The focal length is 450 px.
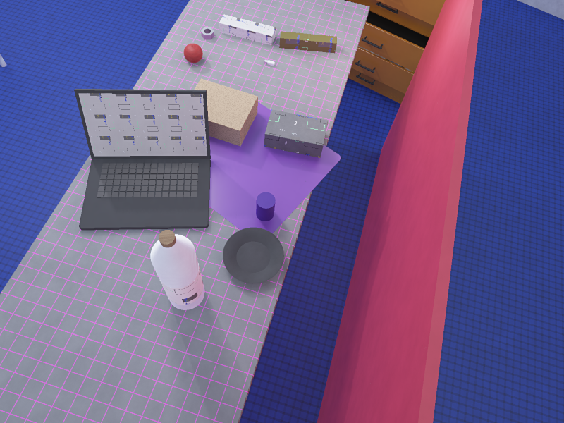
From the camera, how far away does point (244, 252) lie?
45.56 inches

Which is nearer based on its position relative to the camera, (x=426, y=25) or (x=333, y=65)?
(x=333, y=65)

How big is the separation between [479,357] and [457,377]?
0.447ft

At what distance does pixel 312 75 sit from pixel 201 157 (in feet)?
1.614

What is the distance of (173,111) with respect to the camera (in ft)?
3.893

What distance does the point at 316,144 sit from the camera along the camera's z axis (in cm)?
127.6

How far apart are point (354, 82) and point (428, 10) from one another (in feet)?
2.394

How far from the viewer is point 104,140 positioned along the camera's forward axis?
1223mm

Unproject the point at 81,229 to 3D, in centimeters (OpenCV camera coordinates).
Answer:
(-51.7, 4.6, 115.6)

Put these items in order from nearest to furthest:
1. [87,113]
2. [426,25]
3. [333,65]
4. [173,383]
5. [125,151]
[173,383], [87,113], [125,151], [333,65], [426,25]

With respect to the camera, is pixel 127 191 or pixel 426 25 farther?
pixel 426 25

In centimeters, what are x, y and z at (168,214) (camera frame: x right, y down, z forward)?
(-30.1, 0.8, 118.6)

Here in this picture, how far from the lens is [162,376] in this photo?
100.2cm

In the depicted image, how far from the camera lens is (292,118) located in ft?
4.306

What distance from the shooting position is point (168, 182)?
4.044 ft

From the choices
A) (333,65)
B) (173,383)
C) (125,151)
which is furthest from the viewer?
(333,65)

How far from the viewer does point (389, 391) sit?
81.0 cm

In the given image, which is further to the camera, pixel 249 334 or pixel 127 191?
pixel 127 191

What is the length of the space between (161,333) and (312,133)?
26.58 inches

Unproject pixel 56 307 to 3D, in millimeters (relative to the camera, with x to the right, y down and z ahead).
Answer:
(-532, 226, 1061)

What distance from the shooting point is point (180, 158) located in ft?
4.183

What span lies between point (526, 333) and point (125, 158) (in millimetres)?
1757

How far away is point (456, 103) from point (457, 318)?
125.9 cm
